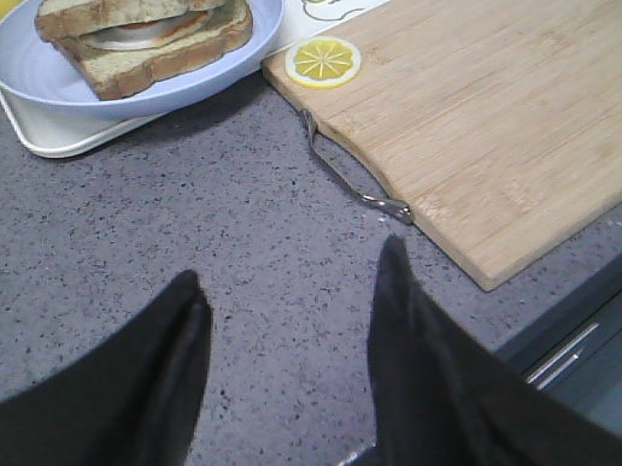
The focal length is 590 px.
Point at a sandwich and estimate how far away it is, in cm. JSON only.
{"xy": [136, 24], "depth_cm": 42.5}
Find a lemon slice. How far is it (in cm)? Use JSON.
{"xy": [324, 60], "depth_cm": 43.6}
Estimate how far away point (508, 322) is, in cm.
31.3
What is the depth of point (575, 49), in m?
0.429
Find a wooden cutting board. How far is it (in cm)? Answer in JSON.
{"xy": [514, 102], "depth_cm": 39.9}
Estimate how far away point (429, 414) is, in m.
0.089
